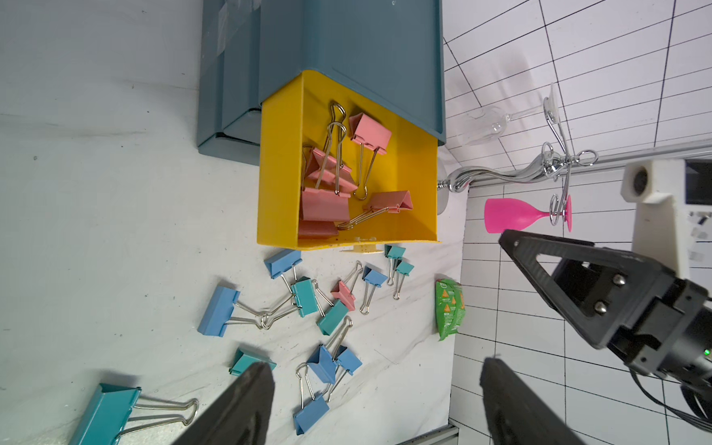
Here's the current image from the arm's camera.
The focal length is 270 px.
I need to know which is nearer the camera, point column 167, row 266 or point column 73, row 288.
Options: point column 73, row 288 | point column 167, row 266
Answer: point column 73, row 288
Point column 62, row 163 is how far from the camera?
Options: 15.3 cm | 25.2 cm
Answer: 25.2 cm
Which one is closer up, point column 452, row 213 or point column 229, row 432?
Options: point column 229, row 432 | point column 452, row 213
Answer: point column 229, row 432
Which one's nearer, point column 294, row 398 or point column 236, row 158?
Options: point column 236, row 158 | point column 294, row 398
Answer: point column 236, row 158
How far do you reckon point column 229, row 432 is from point column 62, row 163?
Options: 66.4 cm | 14.2 cm | 30.7 cm | 143.6 cm
Answer: 30.7 cm
